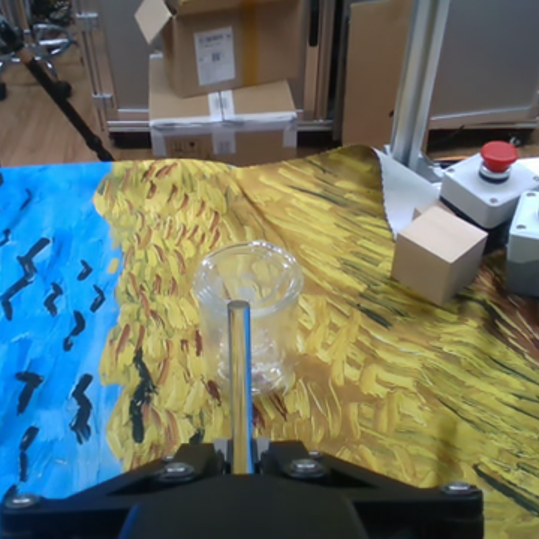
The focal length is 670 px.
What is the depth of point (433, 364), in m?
0.586
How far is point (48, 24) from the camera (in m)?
2.842
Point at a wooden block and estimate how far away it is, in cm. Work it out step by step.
Position in the image: (439, 244)
Opposite edges: (399, 232), (474, 276)
Size in pixels = sqrt((474 - 399)^2 + (276 - 232)^2) = 87 px
Actual size: about 8.6 cm
Depth = focal length * actual size / size in pixels = 670 * 8.6 / 87 = 66.2 cm
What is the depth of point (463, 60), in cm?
200.6
